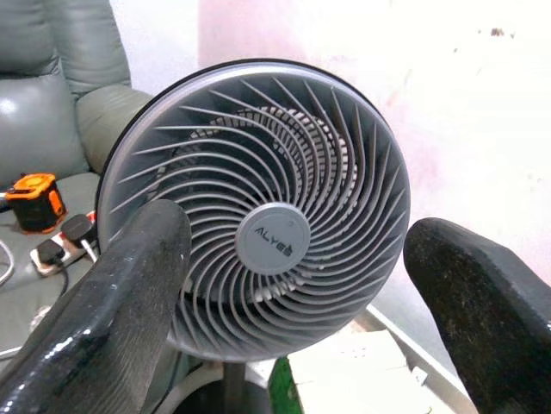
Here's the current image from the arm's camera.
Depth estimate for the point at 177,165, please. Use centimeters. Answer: ~24.7 cm
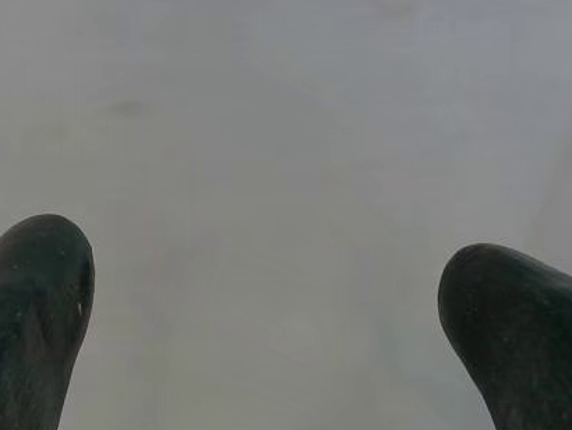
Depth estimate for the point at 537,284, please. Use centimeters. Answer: ~8.4 cm
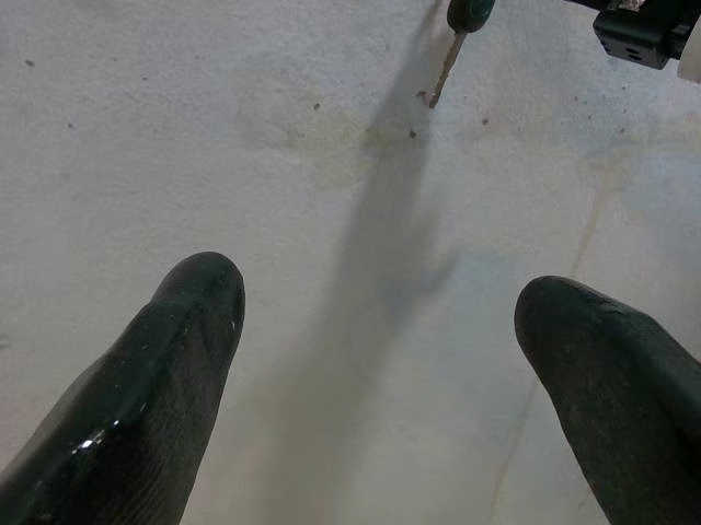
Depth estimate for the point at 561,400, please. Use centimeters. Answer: ~8.7 cm
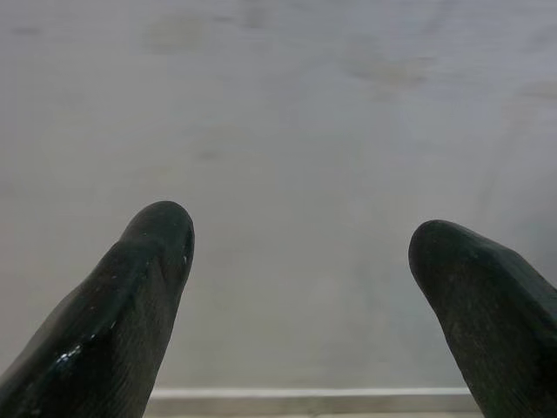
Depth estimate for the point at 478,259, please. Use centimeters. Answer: ~7.7 cm
